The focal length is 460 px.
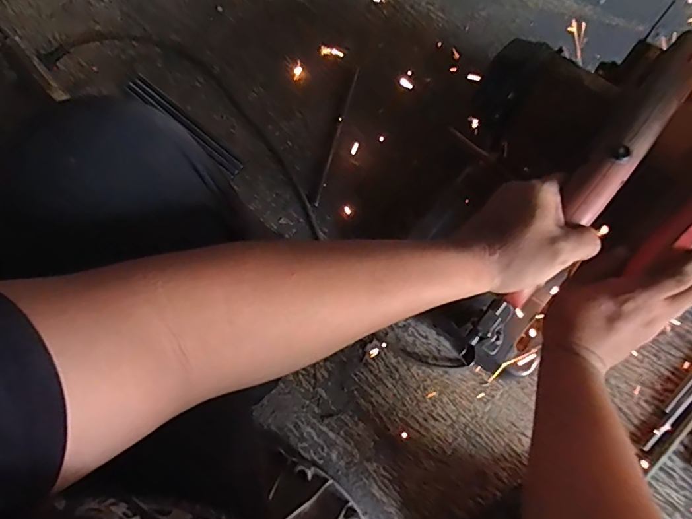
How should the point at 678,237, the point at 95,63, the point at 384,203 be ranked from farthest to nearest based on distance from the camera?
the point at 95,63 > the point at 384,203 > the point at 678,237

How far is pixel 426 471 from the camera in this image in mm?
662

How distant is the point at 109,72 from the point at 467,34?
65.8 centimetres

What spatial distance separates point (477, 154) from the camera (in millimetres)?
713

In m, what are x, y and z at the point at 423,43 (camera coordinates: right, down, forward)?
(0.141, -0.393, 0.846)

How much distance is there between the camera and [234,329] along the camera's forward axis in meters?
0.257

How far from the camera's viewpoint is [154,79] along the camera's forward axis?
2.723 feet

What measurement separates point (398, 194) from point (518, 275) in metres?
0.423

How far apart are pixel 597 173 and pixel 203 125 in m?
0.659

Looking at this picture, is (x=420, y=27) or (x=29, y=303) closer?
(x=29, y=303)

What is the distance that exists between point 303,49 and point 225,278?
703 mm

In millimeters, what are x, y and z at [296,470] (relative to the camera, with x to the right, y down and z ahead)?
(-68, 286, 631)

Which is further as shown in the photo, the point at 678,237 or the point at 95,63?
the point at 95,63

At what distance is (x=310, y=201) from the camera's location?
0.773 metres

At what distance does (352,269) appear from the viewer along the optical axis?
0.988 ft

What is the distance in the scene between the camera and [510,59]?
50.1cm

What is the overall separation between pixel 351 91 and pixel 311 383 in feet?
1.641

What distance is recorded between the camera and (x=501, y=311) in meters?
0.618

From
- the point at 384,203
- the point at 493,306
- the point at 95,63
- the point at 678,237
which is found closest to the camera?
the point at 678,237

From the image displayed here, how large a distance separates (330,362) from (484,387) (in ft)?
0.764

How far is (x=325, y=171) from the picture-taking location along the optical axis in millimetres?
787

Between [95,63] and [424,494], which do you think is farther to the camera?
[95,63]

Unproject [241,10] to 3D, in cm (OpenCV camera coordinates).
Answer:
(-19.7, -46.7, 87.2)
